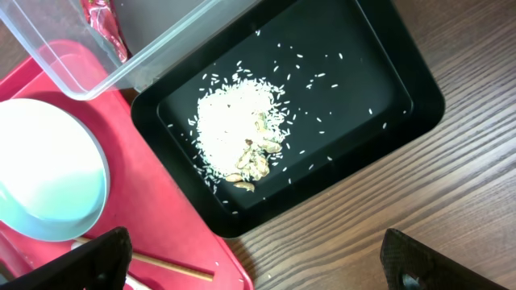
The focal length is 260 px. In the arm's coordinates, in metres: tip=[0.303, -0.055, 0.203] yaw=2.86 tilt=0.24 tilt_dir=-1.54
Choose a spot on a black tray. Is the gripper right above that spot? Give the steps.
Black tray: pixel (353, 28)
Spot straight below the gripper: (270, 138)
Gap right in the picture ≈ 0.084 m
Gap up in the picture ≈ 0.116 m
Picture right, in the arm's axes = (cos(yaw), sin(yaw)) = (cos(2.86), sin(2.86)) = (-0.961, 0.278)
Picture up, in the arm's axes = (-sin(yaw), cos(yaw)) = (-0.278, -0.961)
Move = gap right × picture right + gap up × picture up = 0.084 × (-0.961, 0.278) + 0.116 × (-0.278, -0.961) = (-0.113, -0.088) m
New position = tip + move = (0.303, -0.055) + (-0.113, -0.088) = (0.190, -0.143) m
Distance to move = √((-0.113)² + (-0.088)²) = 0.143 m
Lined up (within 0.02 m)? 0.143 ≥ 0.02, so no
